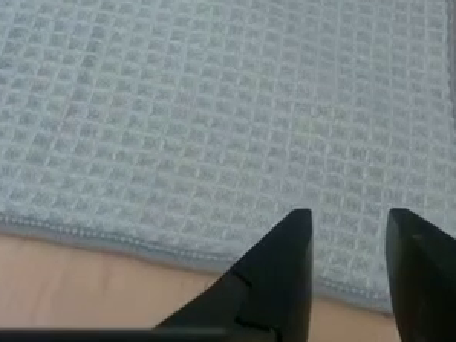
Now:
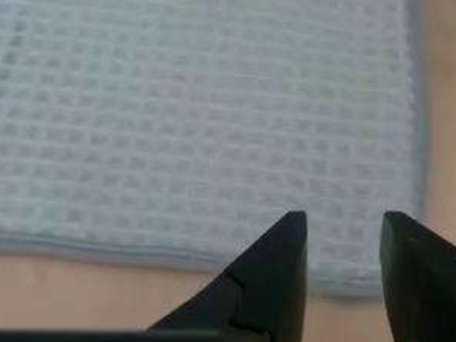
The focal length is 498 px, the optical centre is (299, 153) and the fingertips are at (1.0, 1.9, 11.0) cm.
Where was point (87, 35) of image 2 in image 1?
[159, 49]
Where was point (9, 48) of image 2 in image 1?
[88, 53]
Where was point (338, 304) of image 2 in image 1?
[383, 323]
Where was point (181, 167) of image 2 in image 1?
[246, 181]
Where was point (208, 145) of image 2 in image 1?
[271, 163]
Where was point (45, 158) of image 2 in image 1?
[120, 161]
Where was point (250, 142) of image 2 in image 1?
[310, 165]
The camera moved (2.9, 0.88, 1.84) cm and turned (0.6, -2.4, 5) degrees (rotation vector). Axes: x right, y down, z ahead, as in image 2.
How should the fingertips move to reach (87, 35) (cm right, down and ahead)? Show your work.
Match in image 1: (159, 49)
Lens distortion: small
With the camera's turn undone = (159, 49) rotated by (-0.6, 2.4, -5) degrees = (173, 67)
Shift in x = 173 - 87 = 86 px
Pixels from centre = 173 - 299 = -126 px
Depth = (focal length * move right - pixels from centre * move ahead) / shift = (498 * 2.9 - (-126) * 1.84) / 86 = (1444.2 - (-231.84)) / 86 = 1676.04 / 86 = 19.5 cm
Right of the camera = (x - centre x) * depth / focal length = (87 - 299) * 19.5 / 498 = -8.3 cm
Down from the camera = (y - centre y) * depth / focal length = (35 - 153) * 19.5 / 498 = -4.6 cm
Offset = (right, down, depth) - fingertips = (-8.3, -4.6, 19.5) - (1.0, 1.9, 11.0) = (-9.3, -6.5, 8.5) cm
Between the fingers? no
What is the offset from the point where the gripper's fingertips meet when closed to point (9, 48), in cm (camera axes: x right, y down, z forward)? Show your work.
Match in image 1: (88, 53)
Lens distortion: small
With the camera's turn undone = (88, 53) rotated by (-0.6, 2.4, -5) degrees = (105, 78)
Shift in x = 105 - 9 = 96 px
Pixels from centre = 105 - 299 = -194 px
Depth = (focal length * move right - pixels from centre * move ahead) / shift = (498 * 2.9 - (-194) * 1.84) / 96 = (1444.2 - (-356.96)) / 96 = 1801.16 / 96 = 18.8 cm
Right of the camera ~ -11.1 cm
Down from the camera ~ -4.0 cm
Offset = (right, down, depth) - fingertips = (-11.1, -4.0, 18.8) - (1.0, 1.9, 11.0) = (-12.1, -5.9, 7.8) cm
Between the fingers? no
